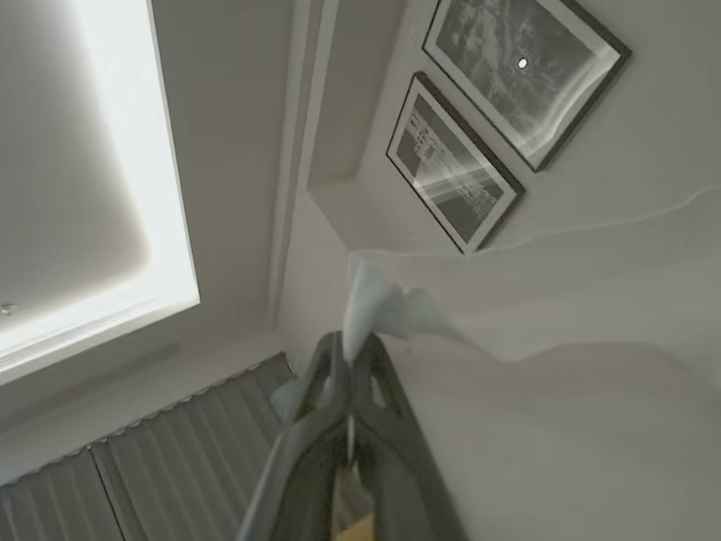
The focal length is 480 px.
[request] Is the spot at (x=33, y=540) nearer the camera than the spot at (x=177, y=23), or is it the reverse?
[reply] spot at (x=177, y=23)
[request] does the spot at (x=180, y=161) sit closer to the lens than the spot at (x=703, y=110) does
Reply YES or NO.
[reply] NO
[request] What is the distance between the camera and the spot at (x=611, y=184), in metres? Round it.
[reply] 1.4
